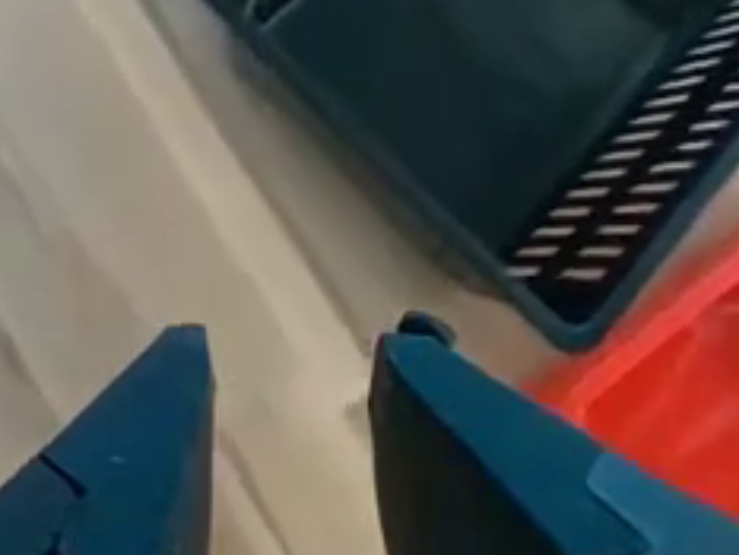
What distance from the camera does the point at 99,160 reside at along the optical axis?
389mm

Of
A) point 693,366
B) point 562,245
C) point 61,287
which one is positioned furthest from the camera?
point 61,287

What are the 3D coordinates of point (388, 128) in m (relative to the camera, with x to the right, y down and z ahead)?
(0.004, -0.039, 0.270)

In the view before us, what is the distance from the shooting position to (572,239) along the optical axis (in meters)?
0.257

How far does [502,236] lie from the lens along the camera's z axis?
27.7 cm

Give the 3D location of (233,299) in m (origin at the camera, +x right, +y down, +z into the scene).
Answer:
(-0.055, 0.009, 0.403)

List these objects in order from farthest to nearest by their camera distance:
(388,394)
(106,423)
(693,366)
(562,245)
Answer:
1. (693,366)
2. (562,245)
3. (388,394)
4. (106,423)

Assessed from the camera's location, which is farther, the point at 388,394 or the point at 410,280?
the point at 410,280

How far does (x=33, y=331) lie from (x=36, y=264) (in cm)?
2.5

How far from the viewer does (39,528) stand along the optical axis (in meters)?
0.062

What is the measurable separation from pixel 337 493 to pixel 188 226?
119mm

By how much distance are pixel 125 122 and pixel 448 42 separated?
0.165 meters

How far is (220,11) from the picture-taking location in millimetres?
206

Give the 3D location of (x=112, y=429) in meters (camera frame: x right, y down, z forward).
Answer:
(-0.020, 0.012, 0.077)

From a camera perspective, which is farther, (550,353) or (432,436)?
(550,353)

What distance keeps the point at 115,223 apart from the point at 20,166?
1.69 inches

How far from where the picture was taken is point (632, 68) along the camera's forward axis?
295mm

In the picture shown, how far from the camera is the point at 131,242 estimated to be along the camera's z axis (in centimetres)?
39.1

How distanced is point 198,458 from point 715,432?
9.30 inches

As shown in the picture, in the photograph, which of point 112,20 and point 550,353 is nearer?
point 550,353

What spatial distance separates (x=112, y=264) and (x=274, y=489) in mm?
107

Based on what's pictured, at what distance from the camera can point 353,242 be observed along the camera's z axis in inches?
10.40

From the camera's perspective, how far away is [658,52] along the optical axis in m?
0.298
